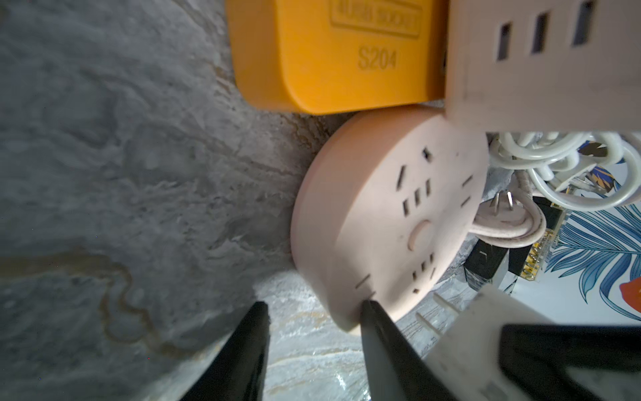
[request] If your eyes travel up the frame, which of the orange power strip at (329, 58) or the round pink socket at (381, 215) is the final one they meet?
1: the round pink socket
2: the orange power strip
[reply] 2: the orange power strip
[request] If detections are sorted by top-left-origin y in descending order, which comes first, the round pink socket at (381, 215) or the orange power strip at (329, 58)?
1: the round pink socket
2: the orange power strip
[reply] 1: the round pink socket
